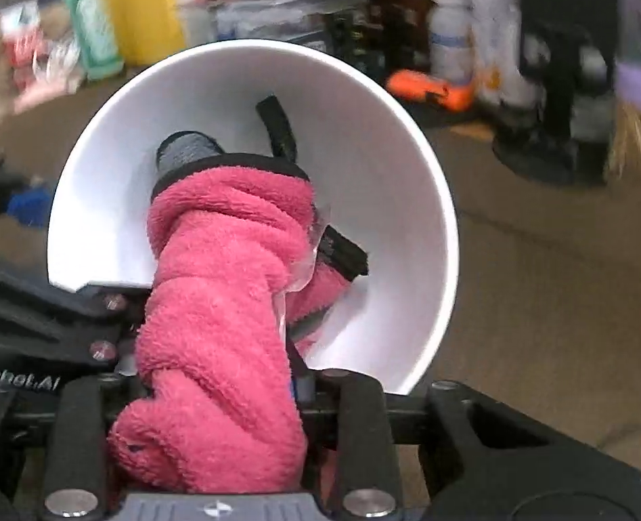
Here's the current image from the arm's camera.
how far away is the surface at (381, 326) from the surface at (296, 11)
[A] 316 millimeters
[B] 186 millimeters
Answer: A
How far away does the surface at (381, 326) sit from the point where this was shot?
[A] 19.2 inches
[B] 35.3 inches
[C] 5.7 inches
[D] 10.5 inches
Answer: C
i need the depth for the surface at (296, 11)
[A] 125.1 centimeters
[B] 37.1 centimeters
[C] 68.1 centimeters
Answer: B
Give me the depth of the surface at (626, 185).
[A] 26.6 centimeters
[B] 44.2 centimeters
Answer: A
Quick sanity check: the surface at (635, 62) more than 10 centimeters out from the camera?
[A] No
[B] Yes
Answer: B
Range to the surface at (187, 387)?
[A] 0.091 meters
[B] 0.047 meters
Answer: A
